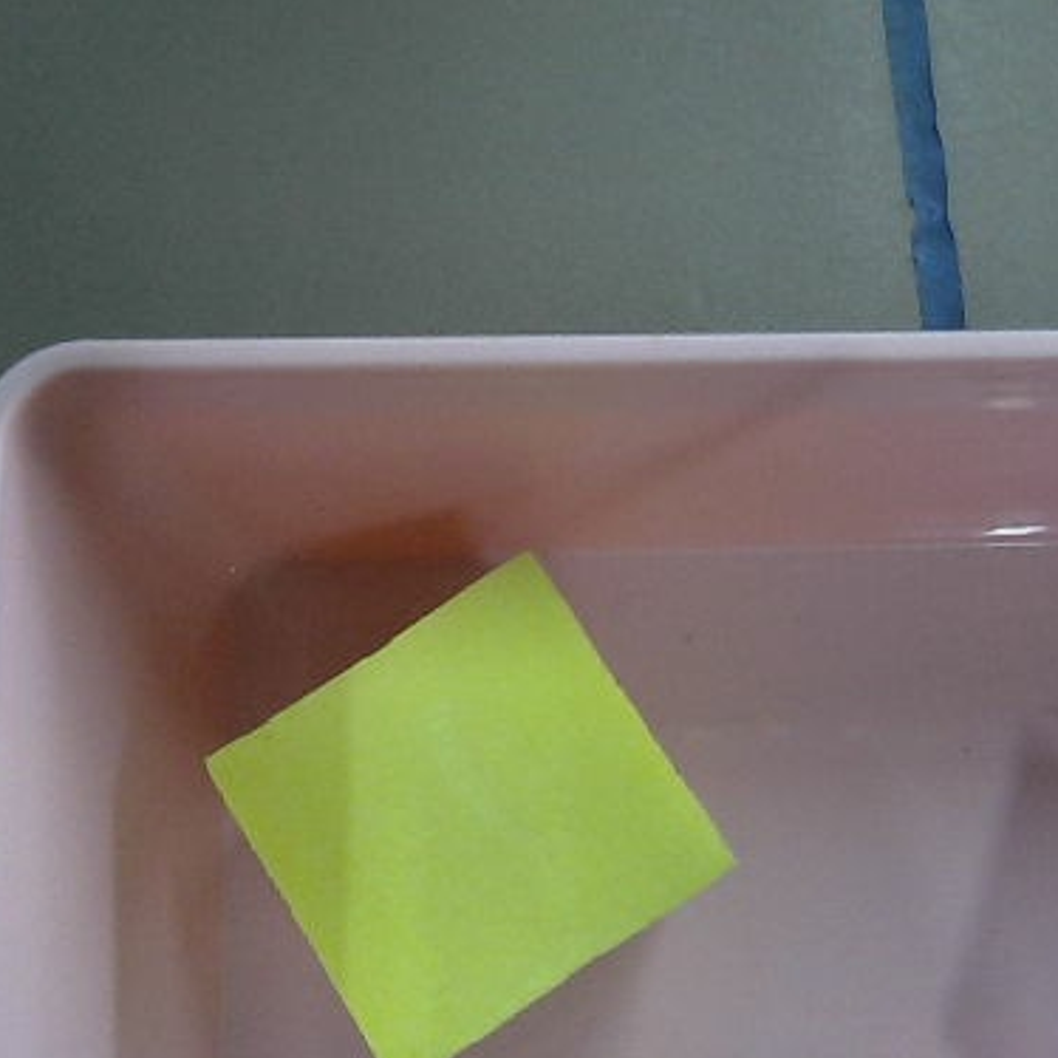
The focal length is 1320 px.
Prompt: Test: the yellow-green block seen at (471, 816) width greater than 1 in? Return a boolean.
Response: true

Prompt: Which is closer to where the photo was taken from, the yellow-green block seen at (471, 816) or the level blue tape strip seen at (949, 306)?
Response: It's the yellow-green block.

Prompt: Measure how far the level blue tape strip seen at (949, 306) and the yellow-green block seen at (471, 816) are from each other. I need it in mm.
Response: I'd say 162 mm.

